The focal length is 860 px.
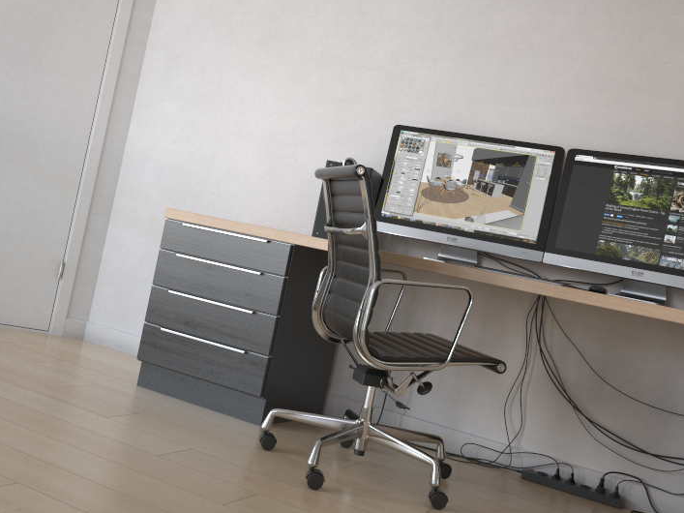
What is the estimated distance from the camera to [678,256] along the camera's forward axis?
9.99ft

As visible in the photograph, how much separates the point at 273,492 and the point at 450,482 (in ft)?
2.61

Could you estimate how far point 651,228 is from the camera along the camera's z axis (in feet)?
10.2

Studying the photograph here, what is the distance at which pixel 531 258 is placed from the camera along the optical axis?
330cm

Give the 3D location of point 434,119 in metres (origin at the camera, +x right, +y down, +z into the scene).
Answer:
(0.40, -0.59, 3.69)

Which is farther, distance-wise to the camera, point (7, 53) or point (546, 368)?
point (7, 53)

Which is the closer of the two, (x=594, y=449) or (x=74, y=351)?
(x=594, y=449)

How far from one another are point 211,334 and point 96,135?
61.3 inches

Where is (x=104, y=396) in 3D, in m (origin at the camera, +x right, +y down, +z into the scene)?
(-0.90, 0.53, 3.28)

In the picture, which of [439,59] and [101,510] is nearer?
[101,510]

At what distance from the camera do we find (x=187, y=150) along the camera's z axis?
427 centimetres

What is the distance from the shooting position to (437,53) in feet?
12.2

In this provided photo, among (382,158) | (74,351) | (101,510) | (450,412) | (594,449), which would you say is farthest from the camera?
(74,351)

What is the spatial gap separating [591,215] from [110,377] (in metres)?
2.08

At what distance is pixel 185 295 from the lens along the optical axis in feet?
11.3

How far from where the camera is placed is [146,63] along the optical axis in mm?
4437

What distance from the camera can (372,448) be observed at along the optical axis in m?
3.33

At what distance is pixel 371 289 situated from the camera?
102 inches

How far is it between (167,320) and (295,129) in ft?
3.63

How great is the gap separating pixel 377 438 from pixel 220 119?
6.48 feet

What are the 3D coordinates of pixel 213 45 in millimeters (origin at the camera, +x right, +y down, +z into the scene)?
(-645, -1060, 4253)

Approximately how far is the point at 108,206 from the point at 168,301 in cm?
116

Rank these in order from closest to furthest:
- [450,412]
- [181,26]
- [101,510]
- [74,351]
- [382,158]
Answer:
[101,510] → [450,412] → [382,158] → [74,351] → [181,26]
